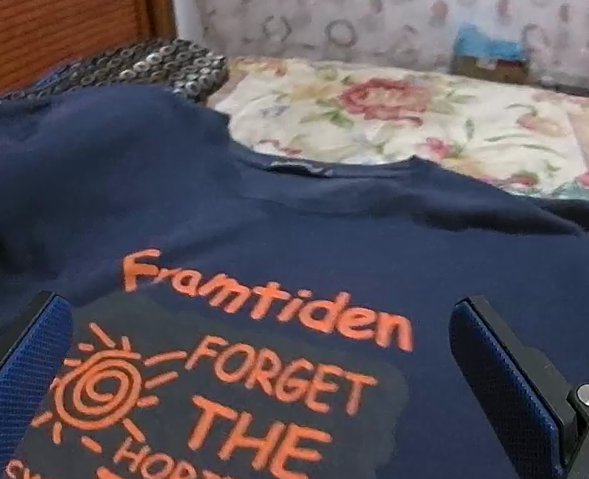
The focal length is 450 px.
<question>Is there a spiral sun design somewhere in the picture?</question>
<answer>Yes, there is an orange spiral sun with rays around it.</answer>
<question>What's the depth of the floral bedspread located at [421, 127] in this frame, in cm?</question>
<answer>106.9 cm</answer>
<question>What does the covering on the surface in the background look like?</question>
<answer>It is a pale cloth with a pattern of pink and red flowers and green leaves.</answer>
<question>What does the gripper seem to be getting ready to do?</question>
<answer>It seems to be getting ready to handle or fold the dark blue shirt spread out in front of it.</answer>
